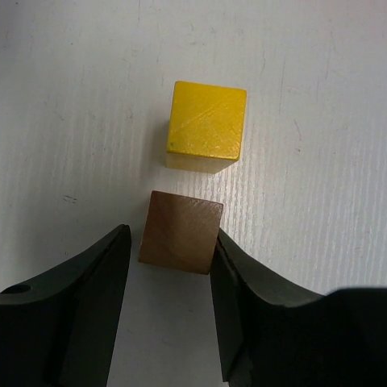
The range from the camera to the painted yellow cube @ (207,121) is 10 centimeters.
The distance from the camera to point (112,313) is 11 centimeters.
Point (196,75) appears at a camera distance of 16 centimeters.
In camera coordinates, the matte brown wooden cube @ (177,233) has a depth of 10 centimeters.
